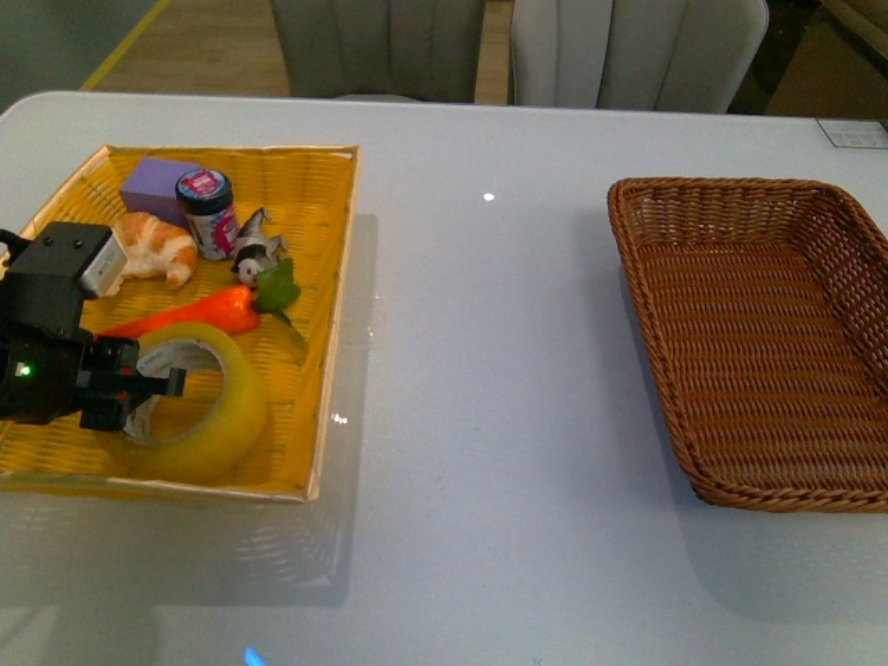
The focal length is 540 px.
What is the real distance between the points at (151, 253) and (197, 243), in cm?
4.3
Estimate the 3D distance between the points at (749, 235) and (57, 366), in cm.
62.6
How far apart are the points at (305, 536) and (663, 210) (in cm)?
46.7
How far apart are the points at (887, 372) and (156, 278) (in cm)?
66.9
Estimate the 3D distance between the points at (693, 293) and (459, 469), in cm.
29.2
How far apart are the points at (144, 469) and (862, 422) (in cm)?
55.9
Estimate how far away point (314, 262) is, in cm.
55.5
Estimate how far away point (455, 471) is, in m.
0.433
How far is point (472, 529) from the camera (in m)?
0.409
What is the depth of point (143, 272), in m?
0.526
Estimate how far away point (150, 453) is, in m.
0.372
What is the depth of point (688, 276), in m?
0.543
